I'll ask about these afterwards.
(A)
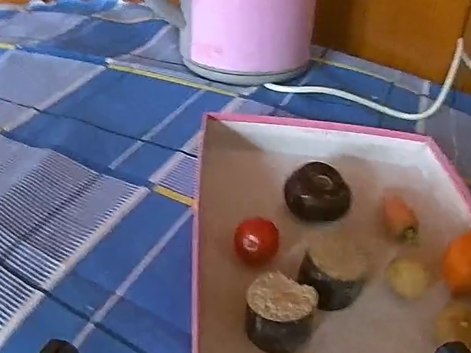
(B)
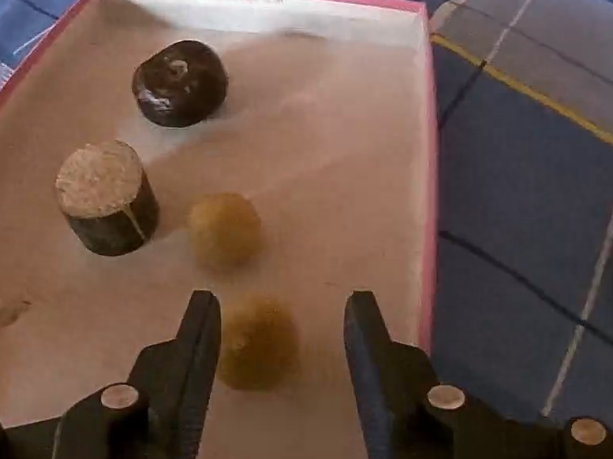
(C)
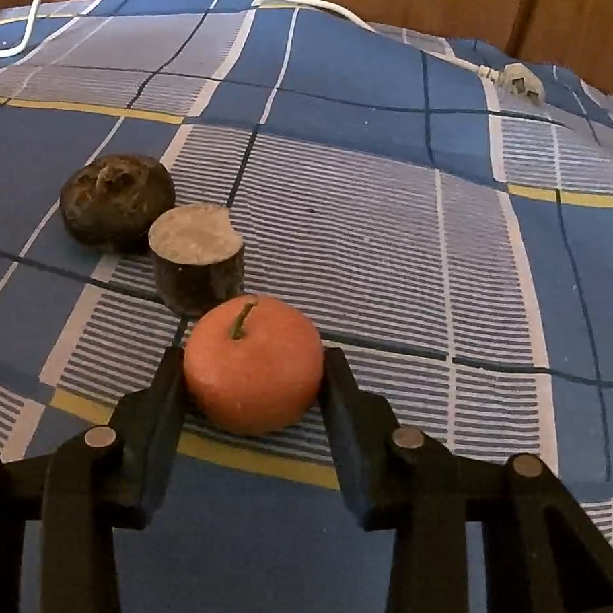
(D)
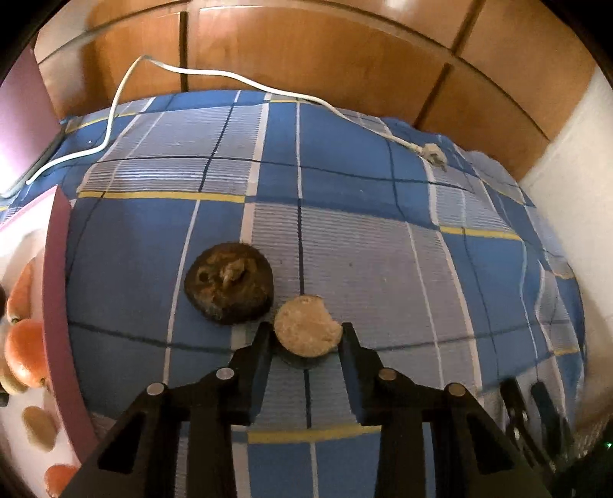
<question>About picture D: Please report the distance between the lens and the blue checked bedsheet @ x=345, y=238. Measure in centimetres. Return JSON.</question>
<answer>{"value_cm": 16.5}</answer>
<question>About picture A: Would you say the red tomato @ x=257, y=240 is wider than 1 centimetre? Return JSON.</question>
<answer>{"value": true}</answer>
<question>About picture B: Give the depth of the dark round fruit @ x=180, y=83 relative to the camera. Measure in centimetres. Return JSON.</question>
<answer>{"value_cm": 19.7}</answer>
